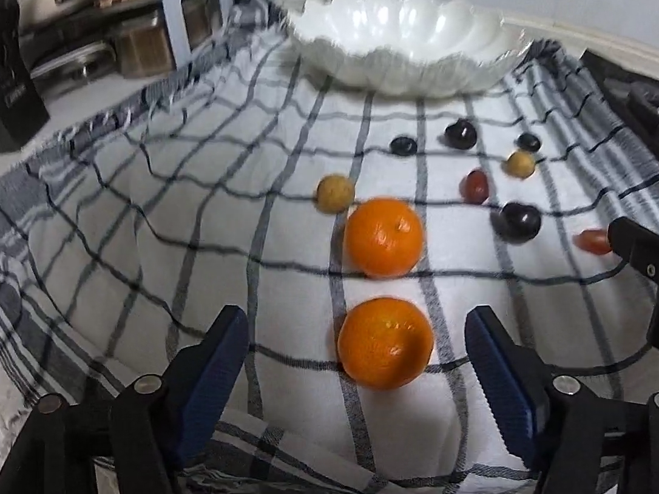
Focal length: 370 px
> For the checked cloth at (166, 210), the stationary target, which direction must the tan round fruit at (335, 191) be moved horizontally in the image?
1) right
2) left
2
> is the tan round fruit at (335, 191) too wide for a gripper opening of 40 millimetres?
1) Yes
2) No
2
